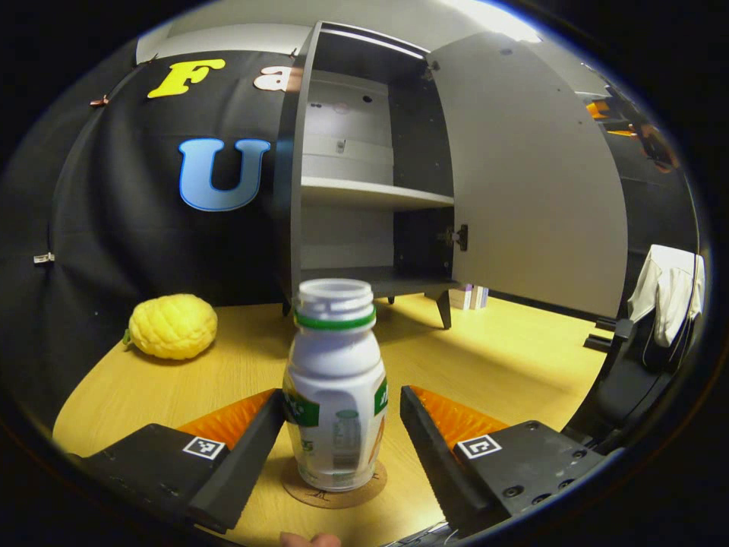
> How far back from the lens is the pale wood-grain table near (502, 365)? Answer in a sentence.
That's 369 millimetres.
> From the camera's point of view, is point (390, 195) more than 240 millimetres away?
Yes.
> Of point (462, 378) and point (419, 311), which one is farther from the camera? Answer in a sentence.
The farther one is point (419, 311).
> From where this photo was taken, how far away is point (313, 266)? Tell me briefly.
Close to 612 millimetres.
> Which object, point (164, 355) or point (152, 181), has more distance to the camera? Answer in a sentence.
Point (152, 181) is further.
